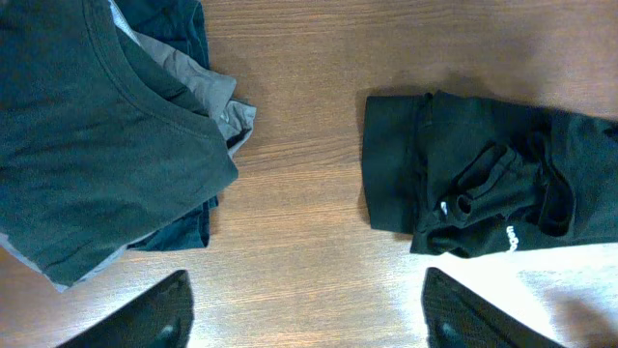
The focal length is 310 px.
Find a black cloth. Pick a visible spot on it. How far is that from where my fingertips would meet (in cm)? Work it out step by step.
Where the fingertips would meet: at (307, 285), depth ≈ 9.5 cm
Black cloth: at (490, 174), depth ≈ 37.7 cm
Forward = object depth - fingertip depth = 37.7 - 9.5 = 28.2 cm
Right of the fingertips ≈ 21.8 cm
Down from the fingertips ≈ -3.4 cm
Straight-line distance = √(forward² + right² + down²) = √(28.2² + 21.8² + (-3.4)²) = 35.8 cm
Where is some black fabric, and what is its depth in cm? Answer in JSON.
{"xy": [168, 19], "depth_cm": 37.8}
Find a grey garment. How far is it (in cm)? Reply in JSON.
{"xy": [210, 85], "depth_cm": 36.5}
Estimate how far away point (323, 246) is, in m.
0.417
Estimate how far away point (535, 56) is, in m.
0.415
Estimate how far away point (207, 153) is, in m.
0.329
